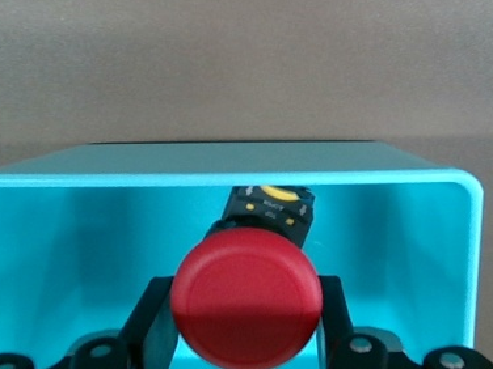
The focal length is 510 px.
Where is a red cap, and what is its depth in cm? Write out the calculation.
Pixel: (245, 289)
Endpoints: (195, 248), (298, 351)
Size in pixels = √((298 - 195)² + (351 - 248)²) = 146 px
Actual size ≈ 3.9 cm
Distance from the camera = focal length · actual size / size in pixels = 510 · 3.9 / 146 = 13.6 cm
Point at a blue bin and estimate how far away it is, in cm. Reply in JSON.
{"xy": [54, 241], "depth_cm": 19.0}
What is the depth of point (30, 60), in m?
0.20
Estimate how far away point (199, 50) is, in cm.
19.7
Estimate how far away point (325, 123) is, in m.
0.20
